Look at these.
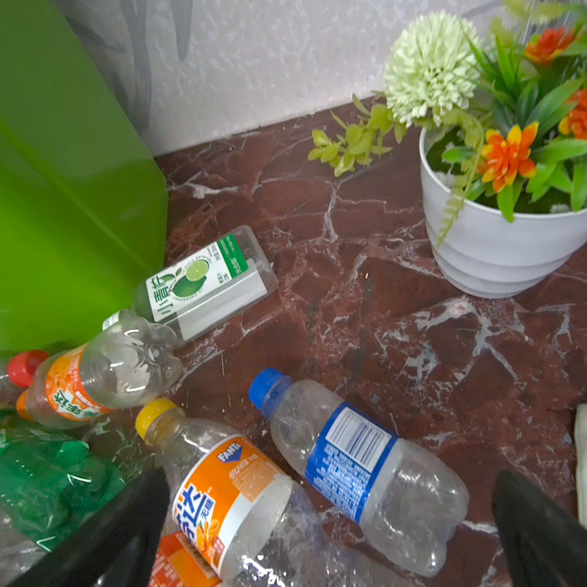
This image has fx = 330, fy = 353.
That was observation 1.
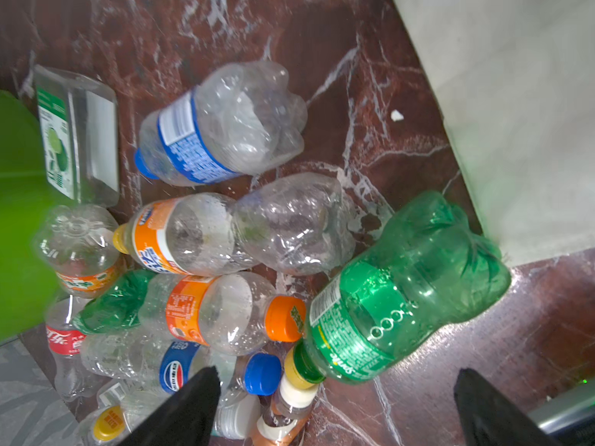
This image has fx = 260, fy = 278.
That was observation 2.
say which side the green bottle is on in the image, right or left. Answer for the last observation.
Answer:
right
